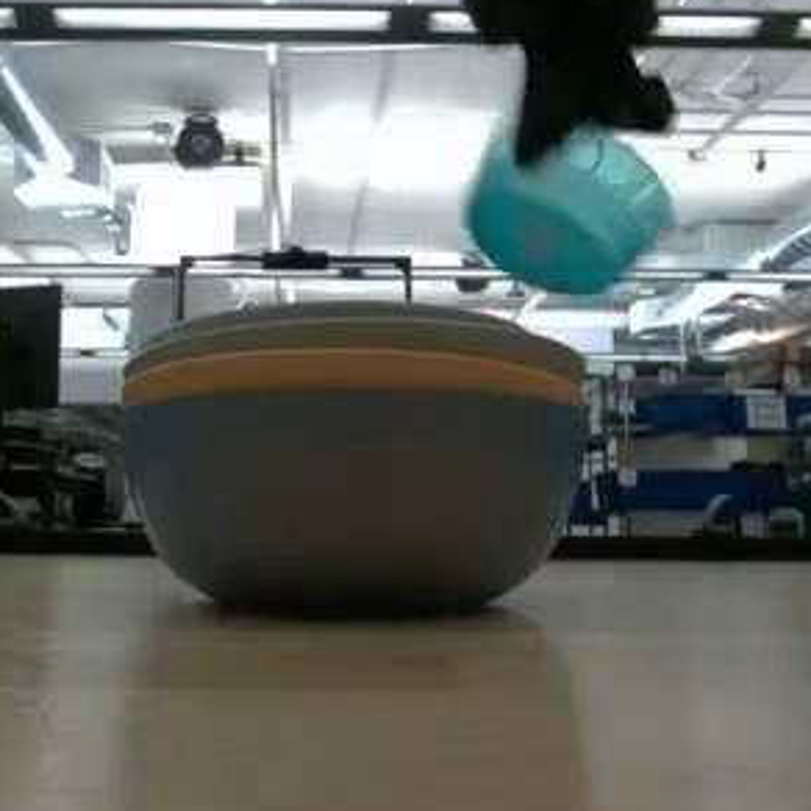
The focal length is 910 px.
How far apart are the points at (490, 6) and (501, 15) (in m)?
0.009
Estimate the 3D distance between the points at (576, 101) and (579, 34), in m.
0.032
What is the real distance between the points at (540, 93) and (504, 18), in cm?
8.8
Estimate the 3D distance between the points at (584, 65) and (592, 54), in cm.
0.6
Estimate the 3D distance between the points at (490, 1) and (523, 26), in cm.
5.5
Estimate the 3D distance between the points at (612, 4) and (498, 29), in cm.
9.2
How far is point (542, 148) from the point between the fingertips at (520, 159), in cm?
1.3
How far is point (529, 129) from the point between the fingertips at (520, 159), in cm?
1.6
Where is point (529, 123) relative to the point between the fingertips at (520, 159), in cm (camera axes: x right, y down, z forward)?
0.3, -1.7, -0.7
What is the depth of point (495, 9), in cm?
52.6
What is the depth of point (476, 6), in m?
0.526
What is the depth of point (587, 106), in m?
0.477
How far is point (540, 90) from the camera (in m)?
0.472
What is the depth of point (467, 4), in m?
0.526
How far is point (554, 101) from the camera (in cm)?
46.7
